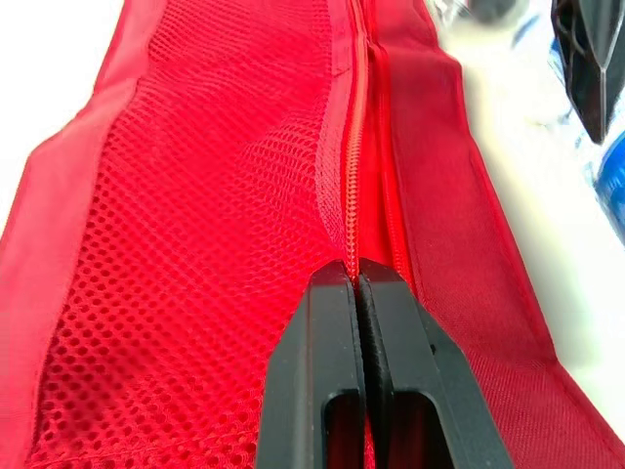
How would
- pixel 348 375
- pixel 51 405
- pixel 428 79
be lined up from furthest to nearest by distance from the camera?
pixel 428 79 > pixel 51 405 > pixel 348 375

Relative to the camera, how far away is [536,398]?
0.397ft

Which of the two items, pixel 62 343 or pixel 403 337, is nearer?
pixel 403 337

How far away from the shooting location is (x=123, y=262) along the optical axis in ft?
0.442

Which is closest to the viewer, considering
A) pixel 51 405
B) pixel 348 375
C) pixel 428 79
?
pixel 348 375

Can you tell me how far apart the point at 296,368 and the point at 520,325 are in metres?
0.105

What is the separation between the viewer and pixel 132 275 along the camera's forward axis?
13.1cm

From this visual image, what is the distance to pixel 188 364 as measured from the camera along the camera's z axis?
0.115 meters

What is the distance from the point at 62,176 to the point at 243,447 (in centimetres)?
13.3

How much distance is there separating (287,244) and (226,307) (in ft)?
0.091

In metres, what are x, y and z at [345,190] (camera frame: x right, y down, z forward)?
(0.009, -0.013, 0.109)

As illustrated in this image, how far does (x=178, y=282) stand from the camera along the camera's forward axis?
12.8cm

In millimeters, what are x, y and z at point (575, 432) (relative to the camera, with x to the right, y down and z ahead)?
(80, 60, 116)

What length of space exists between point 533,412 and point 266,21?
0.643ft

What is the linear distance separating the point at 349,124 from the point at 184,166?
0.068 metres

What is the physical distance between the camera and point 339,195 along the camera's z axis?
11.0cm

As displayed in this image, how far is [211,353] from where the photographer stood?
116 mm

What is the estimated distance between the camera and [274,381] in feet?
0.199

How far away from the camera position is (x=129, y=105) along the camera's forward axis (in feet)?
0.549

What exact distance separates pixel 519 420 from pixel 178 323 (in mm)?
109

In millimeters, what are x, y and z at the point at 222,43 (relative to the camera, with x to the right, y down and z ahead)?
(-43, -91, 180)

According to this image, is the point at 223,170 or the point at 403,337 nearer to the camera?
the point at 403,337
